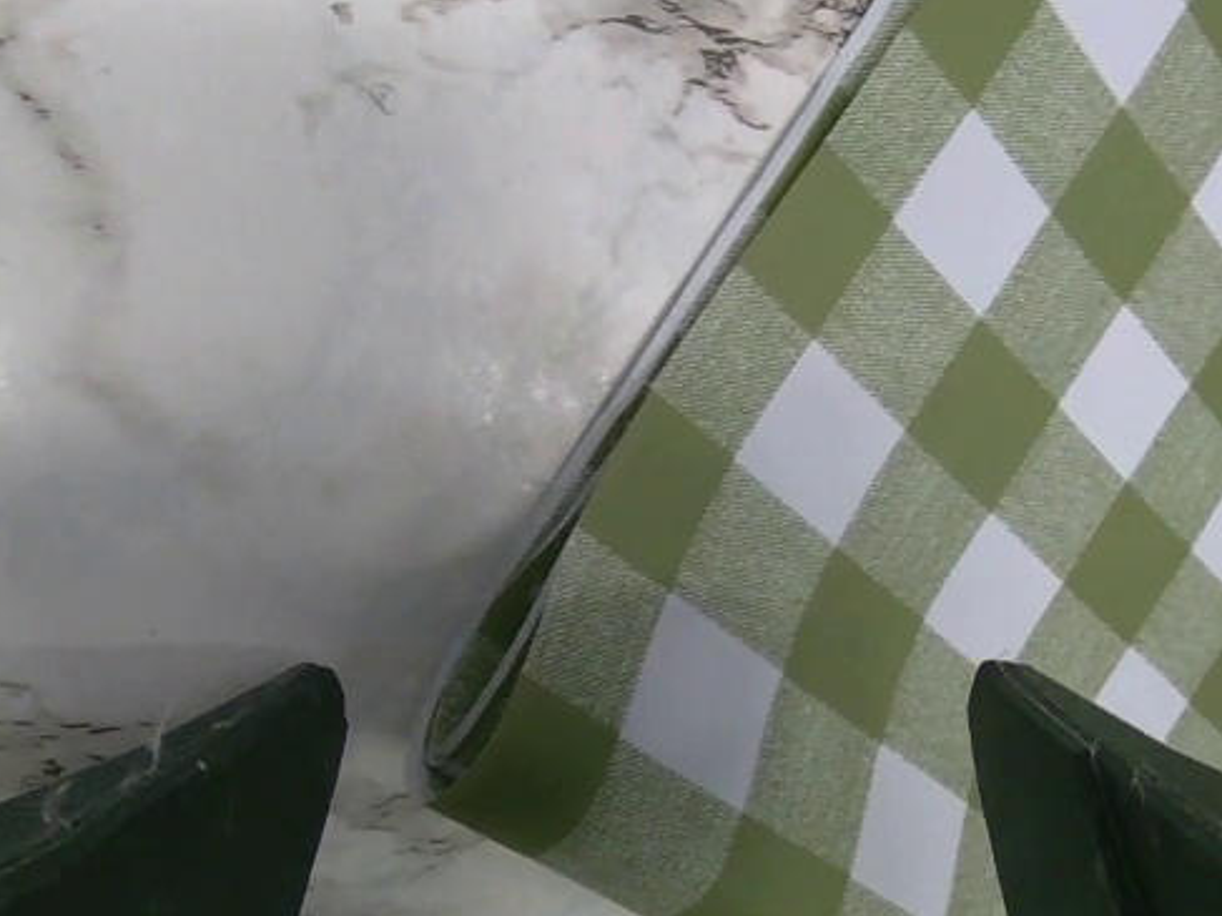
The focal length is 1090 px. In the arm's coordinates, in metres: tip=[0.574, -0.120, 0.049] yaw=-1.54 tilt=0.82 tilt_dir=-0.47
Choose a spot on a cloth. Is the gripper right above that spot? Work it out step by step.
Cloth: pixel (1208, 392)
Where the gripper would land: (644, 678)
Offset right in the image ≈ 0.129 m
Offset up in the image ≈ 0.038 m
Image right, in the arm's axes = (cos(yaw), sin(yaw)) = (cos(-1.54), sin(-1.54)) = (0.031, -1.000)
Image up, in the arm's axes = (-sin(yaw), cos(yaw)) = (1.000, 0.031)
Move = offset right × image right + offset up × image up = 0.129 × (0.031, -1.000) + 0.038 × (1.000, 0.031) = (0.042, -0.128) m
Goal = tip + move = (0.574, -0.120) + (0.042, -0.128) = (0.616, -0.248) m
Distance to move = √(0.042² + (-0.128)²) = 0.135 m
Lined up (within 0.02 m)? 0.135 ≥ 0.02, so no
